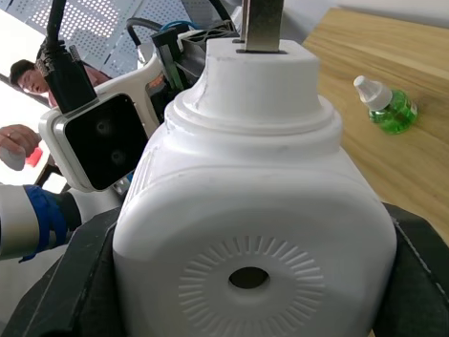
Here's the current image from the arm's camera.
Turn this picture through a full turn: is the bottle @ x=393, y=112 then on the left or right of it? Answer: Right.
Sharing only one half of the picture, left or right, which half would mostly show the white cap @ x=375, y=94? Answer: Right.
